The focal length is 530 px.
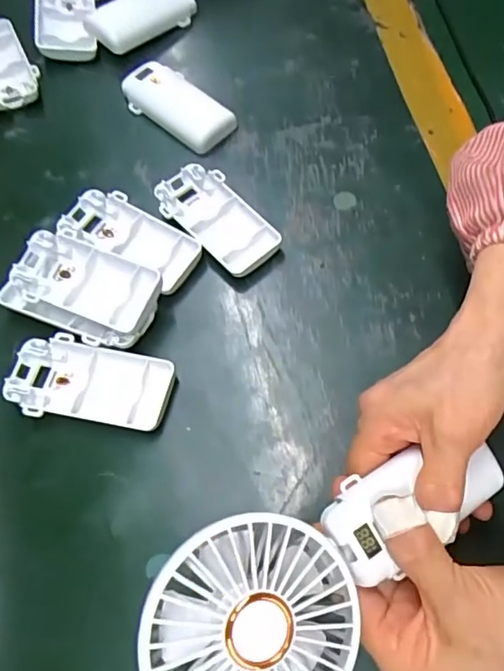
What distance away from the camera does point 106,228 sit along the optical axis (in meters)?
0.410

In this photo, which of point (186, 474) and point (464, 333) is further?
point (186, 474)

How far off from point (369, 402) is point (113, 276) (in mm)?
195

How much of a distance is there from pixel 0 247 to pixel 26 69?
0.541ft

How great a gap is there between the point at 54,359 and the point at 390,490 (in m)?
0.231

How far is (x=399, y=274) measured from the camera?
0.369 meters

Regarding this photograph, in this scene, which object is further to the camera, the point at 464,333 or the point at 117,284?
the point at 117,284

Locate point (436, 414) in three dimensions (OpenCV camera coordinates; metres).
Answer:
(0.084, 0.036, 0.228)

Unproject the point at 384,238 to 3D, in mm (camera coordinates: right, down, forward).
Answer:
(99, -71, 380)

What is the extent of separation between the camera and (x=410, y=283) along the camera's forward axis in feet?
1.195

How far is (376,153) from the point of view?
41.5 centimetres

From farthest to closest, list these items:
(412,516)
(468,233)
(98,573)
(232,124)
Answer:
(232,124), (98,573), (468,233), (412,516)

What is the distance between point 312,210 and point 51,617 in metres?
0.301

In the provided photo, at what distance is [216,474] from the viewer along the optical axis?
31.9cm

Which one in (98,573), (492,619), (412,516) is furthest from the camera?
(98,573)

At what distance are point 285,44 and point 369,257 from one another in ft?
0.775

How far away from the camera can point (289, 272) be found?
1.239ft

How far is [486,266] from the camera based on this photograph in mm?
261

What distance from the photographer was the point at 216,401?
1.134ft

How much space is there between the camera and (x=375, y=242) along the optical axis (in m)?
0.379

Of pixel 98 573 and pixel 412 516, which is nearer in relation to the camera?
pixel 412 516

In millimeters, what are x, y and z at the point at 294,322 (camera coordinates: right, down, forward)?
(32, -9, 363)

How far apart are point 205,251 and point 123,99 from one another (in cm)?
17.7
